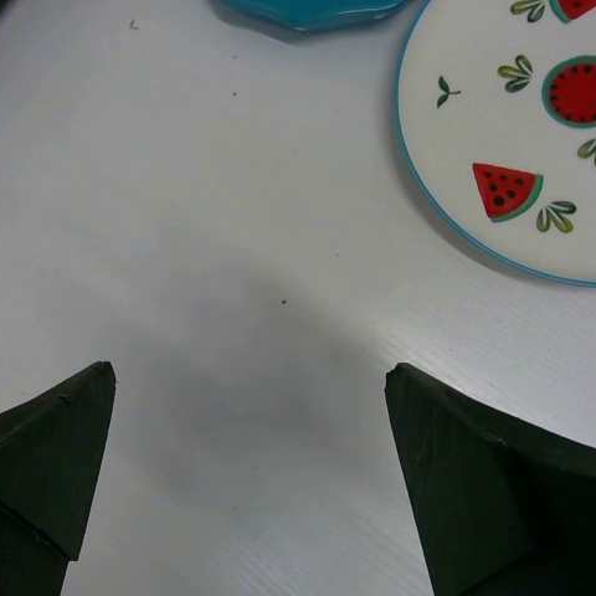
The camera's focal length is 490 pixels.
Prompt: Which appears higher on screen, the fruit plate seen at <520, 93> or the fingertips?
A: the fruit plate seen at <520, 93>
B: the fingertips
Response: A: the fruit plate seen at <520, 93>

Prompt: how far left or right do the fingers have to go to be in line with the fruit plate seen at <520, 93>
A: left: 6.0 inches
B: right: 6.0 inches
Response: B: right: 6.0 inches

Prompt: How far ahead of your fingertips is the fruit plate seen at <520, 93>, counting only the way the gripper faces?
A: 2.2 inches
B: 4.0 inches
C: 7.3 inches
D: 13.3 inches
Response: C: 7.3 inches

